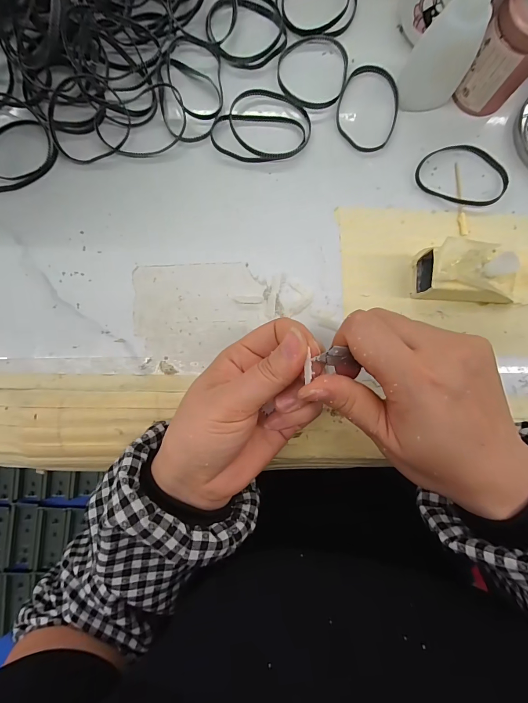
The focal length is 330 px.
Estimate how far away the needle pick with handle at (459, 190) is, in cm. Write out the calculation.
Opposite edges: (454, 163), (464, 236)
True size ≈ 5.8 cm
Size in the image = sqrt((464 - 454)^2 + (236 - 163)^2) = 74 px
Depth = focal length * true size / size in the image = 330 * 5.8 / 74 = 25.9 cm
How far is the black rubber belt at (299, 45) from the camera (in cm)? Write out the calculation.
Opposite edges: (313, 35), (313, 110)
True size ≈ 6.0 cm
Size in the image = 110 - 35 = 75 px
Depth = focal length * true size / size in the image = 330 * 6.0 / 75 = 26.4 cm
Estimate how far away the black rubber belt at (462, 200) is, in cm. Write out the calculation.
Opposite edges: (420, 160), (507, 189)
True size ≈ 7.2 cm
Size in the image = sqrt((507 - 420)^2 + (189 - 160)^2) = 92 px
Depth = focal length * true size / size in the image = 330 * 7.2 / 92 = 25.8 cm
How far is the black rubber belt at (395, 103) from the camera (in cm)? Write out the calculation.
Opposite edges: (366, 65), (366, 153)
True size ≈ 7.0 cm
Size in the image = 153 - 65 = 88 px
Depth = focal length * true size / size in the image = 330 * 7.0 / 88 = 26.2 cm
